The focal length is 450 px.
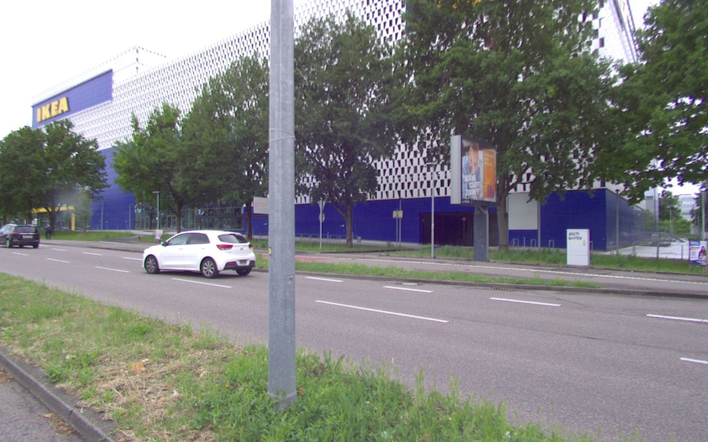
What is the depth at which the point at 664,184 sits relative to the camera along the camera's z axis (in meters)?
24.5

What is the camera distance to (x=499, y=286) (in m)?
13.0

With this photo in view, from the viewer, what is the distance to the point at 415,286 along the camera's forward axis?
499 inches

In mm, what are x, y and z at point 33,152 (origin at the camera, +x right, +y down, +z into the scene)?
(-40842, -8459, 55471)

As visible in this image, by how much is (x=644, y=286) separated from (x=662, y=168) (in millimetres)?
13224

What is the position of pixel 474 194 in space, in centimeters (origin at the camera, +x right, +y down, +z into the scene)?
(520, -112, 1976)

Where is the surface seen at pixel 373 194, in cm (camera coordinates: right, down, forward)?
(163, -222, 3907)

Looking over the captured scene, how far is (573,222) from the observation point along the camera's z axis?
120 feet

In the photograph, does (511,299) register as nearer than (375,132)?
Yes

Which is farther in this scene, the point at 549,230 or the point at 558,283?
the point at 549,230

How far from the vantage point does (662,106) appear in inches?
776

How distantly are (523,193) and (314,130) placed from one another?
1547cm

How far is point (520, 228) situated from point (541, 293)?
71.2 feet

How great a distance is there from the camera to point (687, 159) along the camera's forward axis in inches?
840

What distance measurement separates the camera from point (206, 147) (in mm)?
35175

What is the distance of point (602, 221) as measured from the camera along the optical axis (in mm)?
35345

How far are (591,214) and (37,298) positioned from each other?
1458 inches

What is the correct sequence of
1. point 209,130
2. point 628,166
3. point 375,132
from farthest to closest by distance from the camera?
point 209,130 → point 375,132 → point 628,166

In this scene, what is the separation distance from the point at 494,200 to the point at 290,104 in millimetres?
19710

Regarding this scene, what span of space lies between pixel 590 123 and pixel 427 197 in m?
22.0

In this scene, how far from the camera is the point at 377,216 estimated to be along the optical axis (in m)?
47.3

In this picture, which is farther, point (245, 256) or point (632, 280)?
point (632, 280)

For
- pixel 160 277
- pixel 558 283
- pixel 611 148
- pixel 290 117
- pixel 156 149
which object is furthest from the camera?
pixel 156 149
